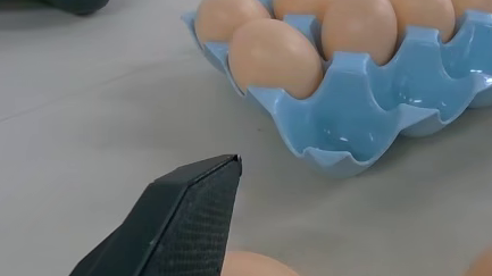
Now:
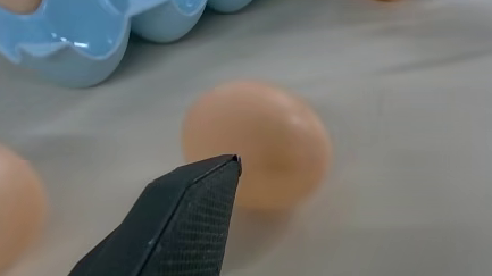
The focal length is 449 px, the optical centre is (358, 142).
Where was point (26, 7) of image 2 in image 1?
[304, 92]
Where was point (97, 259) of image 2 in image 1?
on the gripper
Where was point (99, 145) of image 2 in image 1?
[353, 256]
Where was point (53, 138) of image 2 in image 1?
[314, 235]
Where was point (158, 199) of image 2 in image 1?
on the gripper
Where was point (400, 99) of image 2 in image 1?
out of view
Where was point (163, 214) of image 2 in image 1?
on the gripper
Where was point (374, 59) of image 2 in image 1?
out of view
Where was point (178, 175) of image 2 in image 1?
on the gripper
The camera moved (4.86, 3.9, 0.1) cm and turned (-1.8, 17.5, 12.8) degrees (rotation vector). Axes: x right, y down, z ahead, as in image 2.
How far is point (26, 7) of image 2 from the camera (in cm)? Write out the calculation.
Match in image 1: (304, 92)
Lens distortion: too large to triangulate
Depth by eye ≈ 17.9 cm
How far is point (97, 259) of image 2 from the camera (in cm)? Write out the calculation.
Match in image 1: it moves with the camera, so can't triangulate
Depth by eye ≈ 6.0 cm
